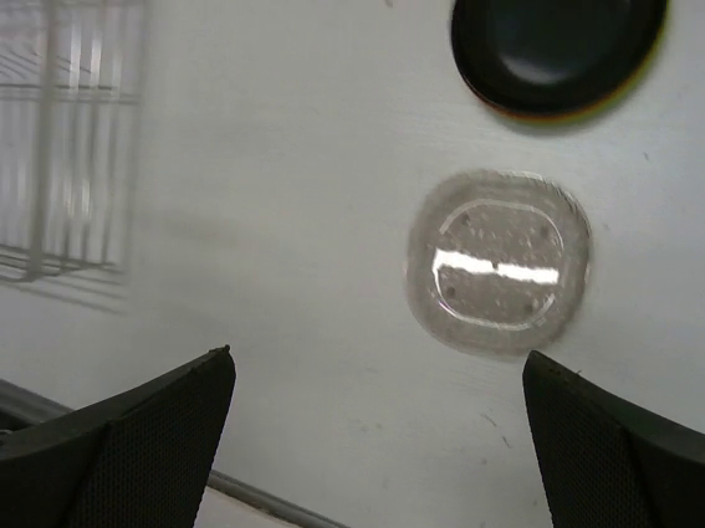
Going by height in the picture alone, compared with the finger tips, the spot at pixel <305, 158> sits higher.
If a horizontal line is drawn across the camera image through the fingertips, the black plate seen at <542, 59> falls above it.
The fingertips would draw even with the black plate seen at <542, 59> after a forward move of 29.2 cm.
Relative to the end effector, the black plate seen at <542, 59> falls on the right.
